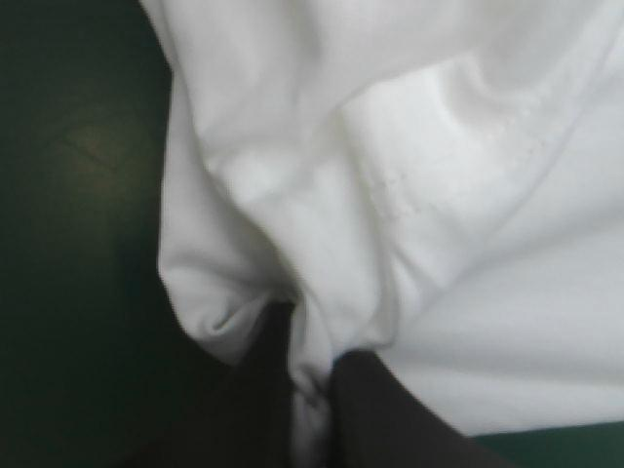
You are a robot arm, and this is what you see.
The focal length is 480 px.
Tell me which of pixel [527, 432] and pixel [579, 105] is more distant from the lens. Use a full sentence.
Comparing pixel [579, 105] and pixel [527, 432], the more distant object is pixel [527, 432].
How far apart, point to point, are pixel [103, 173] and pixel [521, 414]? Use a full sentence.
Going straight from pixel [103, 173] to pixel [521, 414] covers 11.7 cm.
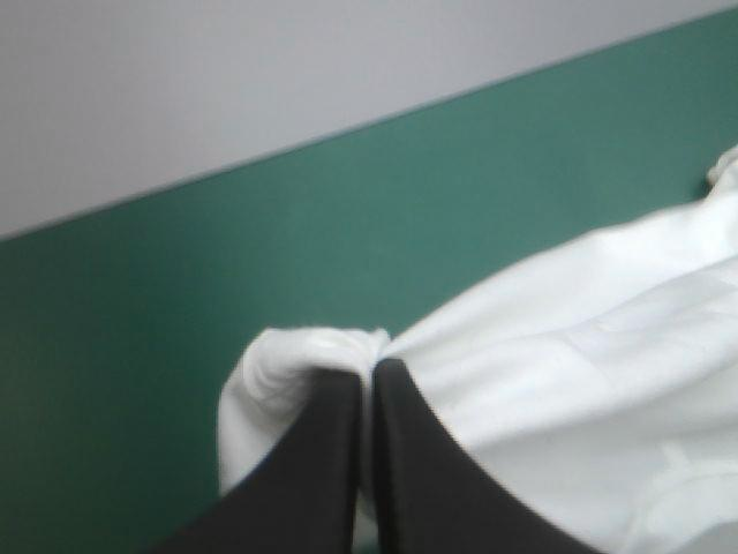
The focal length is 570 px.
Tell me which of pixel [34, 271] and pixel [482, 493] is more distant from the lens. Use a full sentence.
Comparing pixel [482, 493] and pixel [34, 271], the more distant object is pixel [34, 271].
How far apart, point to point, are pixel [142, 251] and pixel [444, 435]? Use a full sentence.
Going straight from pixel [142, 251] to pixel [444, 435] covers 47.4 cm.
